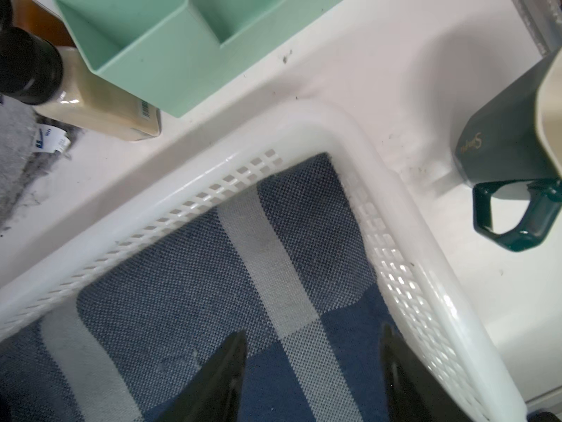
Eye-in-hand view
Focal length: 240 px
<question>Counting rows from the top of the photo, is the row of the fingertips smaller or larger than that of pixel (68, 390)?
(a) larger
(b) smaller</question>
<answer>b</answer>
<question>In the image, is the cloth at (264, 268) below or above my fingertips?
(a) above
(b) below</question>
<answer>a</answer>
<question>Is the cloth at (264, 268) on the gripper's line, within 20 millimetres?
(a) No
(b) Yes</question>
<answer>a</answer>
